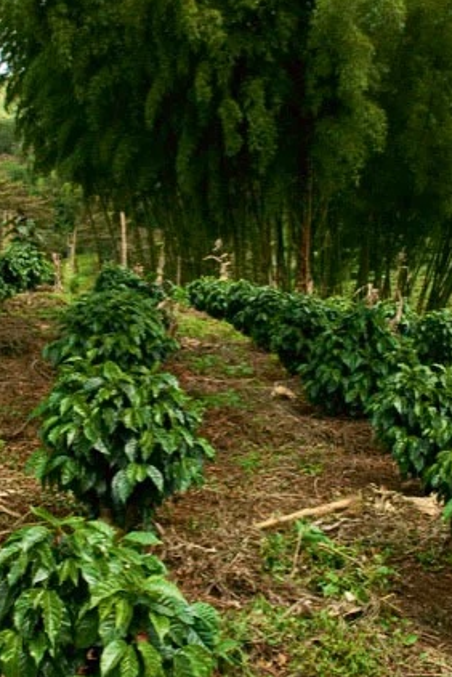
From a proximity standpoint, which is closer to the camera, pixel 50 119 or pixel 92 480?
pixel 92 480

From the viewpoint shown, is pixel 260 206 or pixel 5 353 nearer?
pixel 5 353

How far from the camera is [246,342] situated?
25.7 ft

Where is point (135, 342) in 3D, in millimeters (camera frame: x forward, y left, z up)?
(4652, 450, -20)

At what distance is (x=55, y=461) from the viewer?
3.05 m

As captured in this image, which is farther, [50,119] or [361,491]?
[50,119]

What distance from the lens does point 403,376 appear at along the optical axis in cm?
420

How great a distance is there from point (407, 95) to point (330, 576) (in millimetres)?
6311

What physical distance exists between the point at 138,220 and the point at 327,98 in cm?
301

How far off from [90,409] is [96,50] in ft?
18.4

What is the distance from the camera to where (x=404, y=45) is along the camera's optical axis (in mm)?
8647

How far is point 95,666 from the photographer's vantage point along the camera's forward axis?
2044 mm

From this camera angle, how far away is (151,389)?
3251mm

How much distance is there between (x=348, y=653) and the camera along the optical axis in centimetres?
286

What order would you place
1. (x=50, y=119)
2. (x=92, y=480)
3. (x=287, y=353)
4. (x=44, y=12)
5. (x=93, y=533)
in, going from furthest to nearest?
(x=50, y=119) > (x=44, y=12) > (x=287, y=353) > (x=92, y=480) > (x=93, y=533)

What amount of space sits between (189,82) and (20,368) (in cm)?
348

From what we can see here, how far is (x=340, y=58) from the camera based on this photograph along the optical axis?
796 cm

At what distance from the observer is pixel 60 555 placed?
207cm

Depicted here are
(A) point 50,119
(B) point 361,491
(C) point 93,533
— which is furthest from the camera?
(A) point 50,119

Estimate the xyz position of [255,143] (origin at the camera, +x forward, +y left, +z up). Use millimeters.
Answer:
(8151, -253, 1680)

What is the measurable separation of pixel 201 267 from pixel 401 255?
7.30ft

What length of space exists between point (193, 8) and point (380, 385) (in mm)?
4140

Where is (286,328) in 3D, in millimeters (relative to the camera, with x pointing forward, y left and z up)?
(6202, -393, 68)
